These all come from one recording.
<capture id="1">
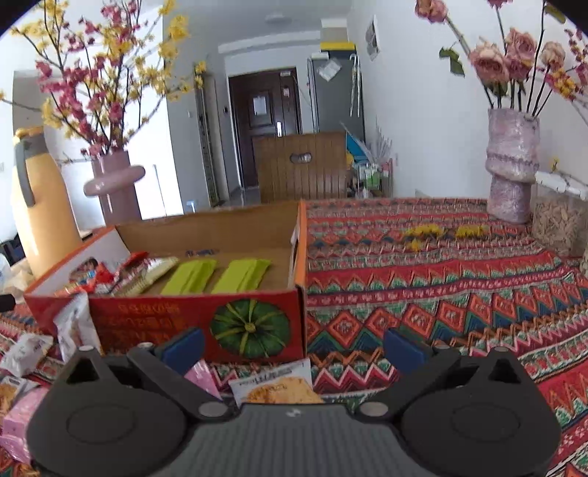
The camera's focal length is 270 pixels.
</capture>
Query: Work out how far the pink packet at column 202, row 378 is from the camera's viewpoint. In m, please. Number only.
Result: 0.161
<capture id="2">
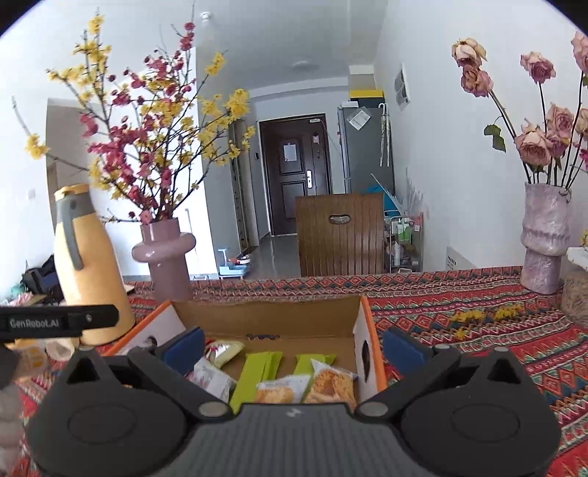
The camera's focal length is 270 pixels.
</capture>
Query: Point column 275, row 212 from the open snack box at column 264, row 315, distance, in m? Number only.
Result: 4.616
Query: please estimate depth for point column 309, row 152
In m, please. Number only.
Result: 4.543
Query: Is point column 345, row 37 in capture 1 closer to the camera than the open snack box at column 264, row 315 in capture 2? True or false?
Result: False
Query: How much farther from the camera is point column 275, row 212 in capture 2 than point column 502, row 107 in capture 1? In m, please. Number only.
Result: 4.552
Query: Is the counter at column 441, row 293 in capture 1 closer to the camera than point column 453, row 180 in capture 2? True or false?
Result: True
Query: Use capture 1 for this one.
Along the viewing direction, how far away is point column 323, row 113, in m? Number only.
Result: 2.657
